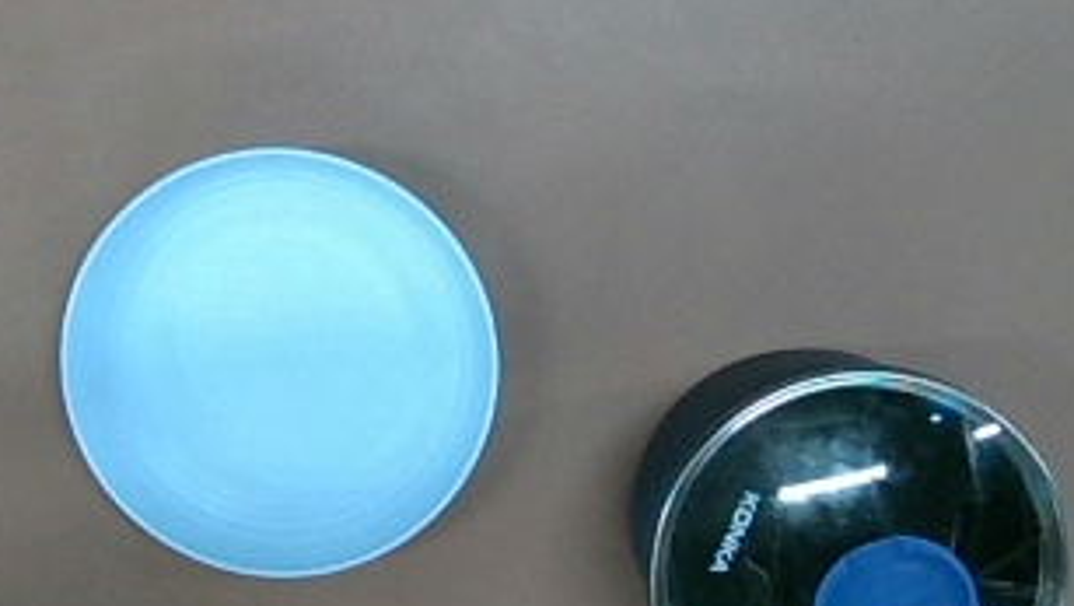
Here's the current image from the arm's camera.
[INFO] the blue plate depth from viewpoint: 24.8 inches
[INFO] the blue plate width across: 7.8 inches
